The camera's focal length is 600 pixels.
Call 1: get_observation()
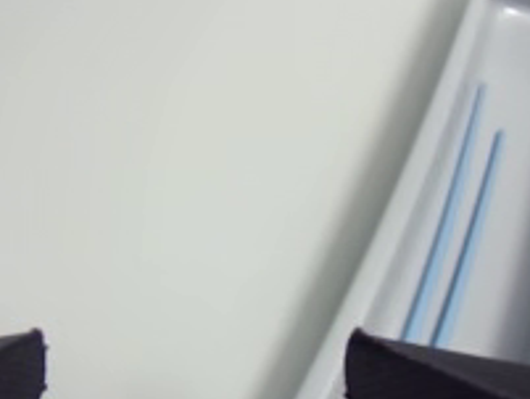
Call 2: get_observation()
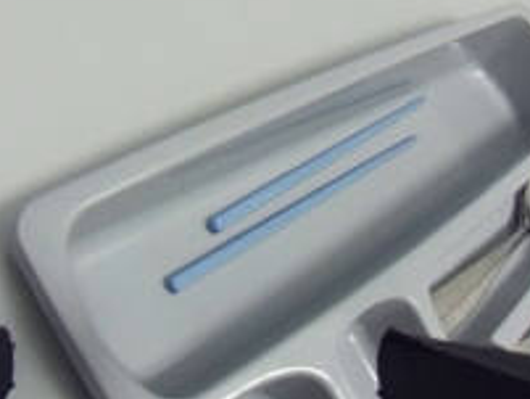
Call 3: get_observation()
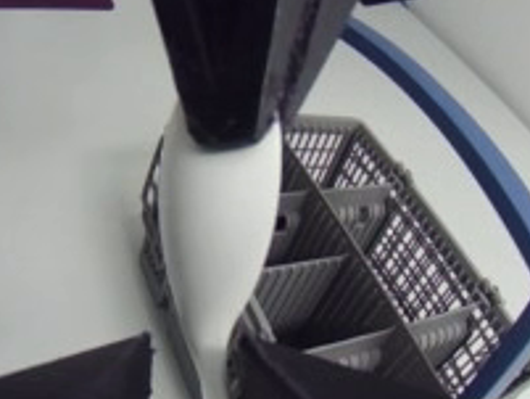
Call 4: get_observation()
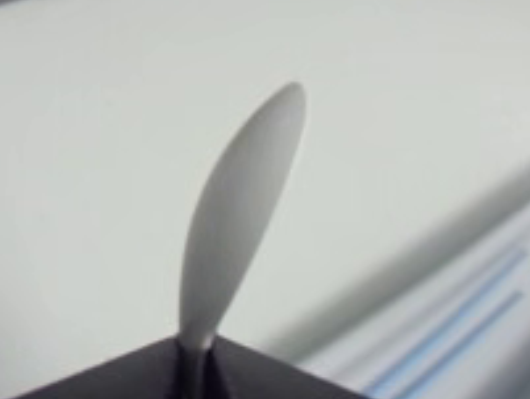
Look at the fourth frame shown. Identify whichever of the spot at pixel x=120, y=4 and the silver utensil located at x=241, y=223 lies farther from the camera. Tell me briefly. I'd go with the spot at pixel x=120, y=4.
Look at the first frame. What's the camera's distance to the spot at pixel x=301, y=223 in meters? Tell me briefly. Close to 0.276 m.
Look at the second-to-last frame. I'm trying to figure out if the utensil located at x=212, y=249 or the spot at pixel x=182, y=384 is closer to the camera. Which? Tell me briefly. It looks like the utensil located at x=212, y=249 is nearer.
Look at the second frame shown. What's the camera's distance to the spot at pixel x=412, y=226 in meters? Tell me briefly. Close to 0.307 m.
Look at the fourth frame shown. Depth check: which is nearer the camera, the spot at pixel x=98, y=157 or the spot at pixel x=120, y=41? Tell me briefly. Looks like the spot at pixel x=98, y=157.
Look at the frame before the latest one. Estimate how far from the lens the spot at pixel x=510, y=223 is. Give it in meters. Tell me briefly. It's 0.221 m away.
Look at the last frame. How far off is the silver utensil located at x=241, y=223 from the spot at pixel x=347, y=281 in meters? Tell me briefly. Approximately 0.224 m.
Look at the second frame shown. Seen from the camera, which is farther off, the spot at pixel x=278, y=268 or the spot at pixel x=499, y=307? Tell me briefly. It's the spot at pixel x=499, y=307.
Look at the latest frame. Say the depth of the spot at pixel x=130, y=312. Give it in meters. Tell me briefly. Depth: 0.261 m.
